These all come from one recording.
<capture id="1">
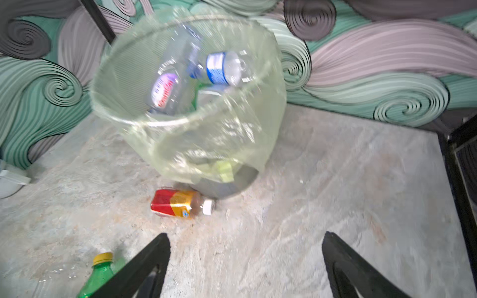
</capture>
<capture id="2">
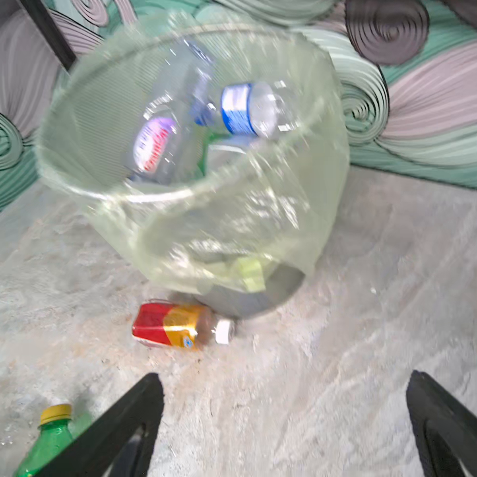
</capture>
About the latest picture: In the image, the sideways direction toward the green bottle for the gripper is left.
